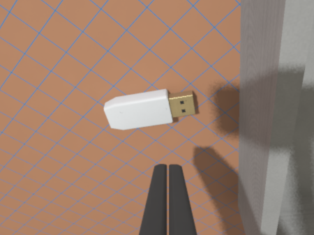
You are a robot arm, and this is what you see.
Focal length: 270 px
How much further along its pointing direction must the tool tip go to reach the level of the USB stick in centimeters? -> 3.4cm
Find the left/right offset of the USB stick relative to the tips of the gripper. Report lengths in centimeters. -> 1.0cm left
